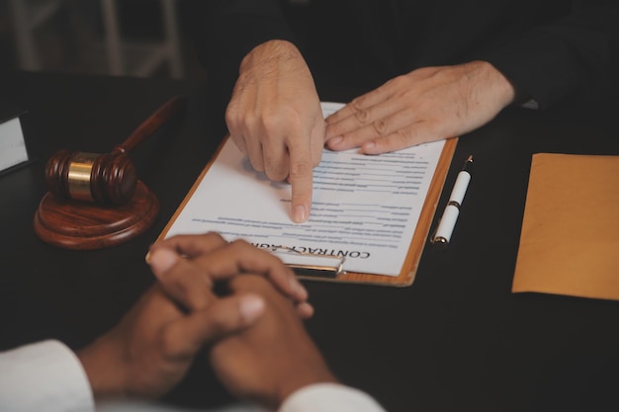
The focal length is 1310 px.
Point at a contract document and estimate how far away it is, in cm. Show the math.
Pixel: (338, 207)
Edge pixels: (180, 207), (437, 196)
Apparent size = √((437 - 180)² + (207 - 196)²) = 257 px
True size ≈ 22.4 cm
Distance = focal length · true size / apparent size = 1310 · 22.4 / 257 = 114.2 cm
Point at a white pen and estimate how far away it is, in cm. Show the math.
Pixel: (453, 206)
Edge pixels: (438, 245), (472, 155)
Apparent size = √((472 - 438)² + (245 - 155)²) = 96 px
True size ≈ 8.1 cm
Distance = focal length · true size / apparent size = 1310 · 8.1 / 96 = 110.5 cm
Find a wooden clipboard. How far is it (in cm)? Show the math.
Pixel: (416, 237)
Edge pixels: (167, 225), (428, 228)
Apparent size = √((428 - 167)² + (228 - 225)²) = 261 px
True size ≈ 21.7 cm
Distance = focal length · true size / apparent size = 1310 · 21.7 / 261 = 108.9 cm
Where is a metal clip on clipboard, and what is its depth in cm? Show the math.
Pixel: (310, 262)
Edge pixels: (269, 249), (345, 272)
Apparent size = √((345 - 269)² + (272 - 249)²) = 79 px
True size ≈ 6.4 cm
Distance = focal length · true size / apparent size = 1310 · 6.4 / 79 = 106.1 cm
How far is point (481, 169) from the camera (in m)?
1.200
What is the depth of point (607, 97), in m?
1.381
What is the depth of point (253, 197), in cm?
115.9
